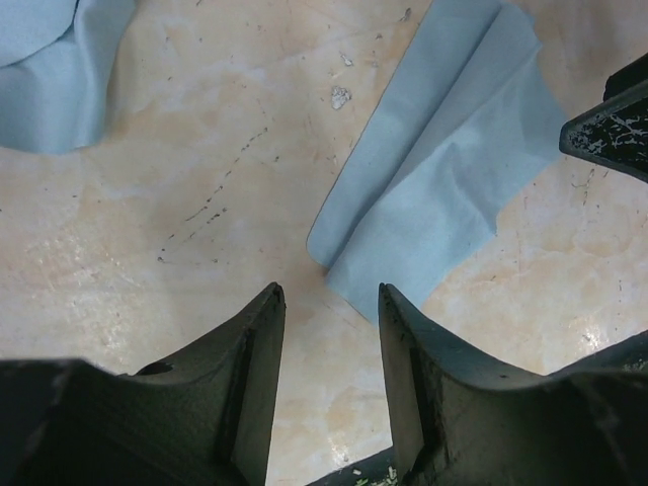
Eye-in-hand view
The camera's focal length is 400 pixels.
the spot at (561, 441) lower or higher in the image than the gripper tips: Lower.
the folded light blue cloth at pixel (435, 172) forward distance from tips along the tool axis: 5.3 cm.
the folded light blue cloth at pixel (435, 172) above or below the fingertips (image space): Above.
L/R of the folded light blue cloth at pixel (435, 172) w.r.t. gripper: Right.
